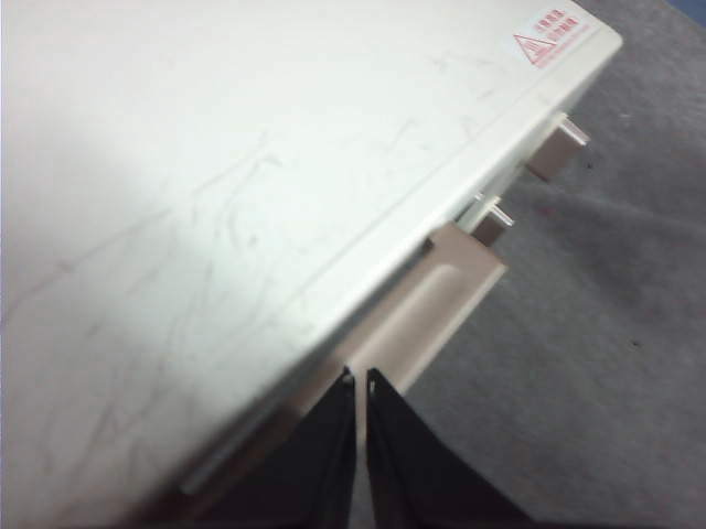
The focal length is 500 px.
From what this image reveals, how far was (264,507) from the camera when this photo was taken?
69 mm

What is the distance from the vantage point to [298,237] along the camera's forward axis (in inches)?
5.77

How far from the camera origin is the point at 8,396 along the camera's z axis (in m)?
0.11

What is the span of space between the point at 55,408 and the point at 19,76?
10.4 centimetres

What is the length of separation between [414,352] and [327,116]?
0.09m

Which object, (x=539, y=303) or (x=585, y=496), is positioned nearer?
(x=585, y=496)

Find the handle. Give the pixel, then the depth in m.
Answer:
(436, 298), 0.161 m

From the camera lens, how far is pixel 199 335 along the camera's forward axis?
0.13m

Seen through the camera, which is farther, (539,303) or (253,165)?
(539,303)

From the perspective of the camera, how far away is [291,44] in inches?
7.25

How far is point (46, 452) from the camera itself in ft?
0.36

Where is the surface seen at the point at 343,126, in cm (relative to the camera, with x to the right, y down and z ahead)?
(-0.6, -4.7, 17.1)

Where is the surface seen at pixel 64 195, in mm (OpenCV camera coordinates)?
(-81, -19, 137)

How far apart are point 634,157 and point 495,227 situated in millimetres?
290

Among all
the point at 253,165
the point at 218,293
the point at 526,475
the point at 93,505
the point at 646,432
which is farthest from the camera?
the point at 646,432

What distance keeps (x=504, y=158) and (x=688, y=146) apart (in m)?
0.48

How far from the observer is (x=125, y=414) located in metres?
0.12

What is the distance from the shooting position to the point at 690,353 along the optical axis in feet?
1.36
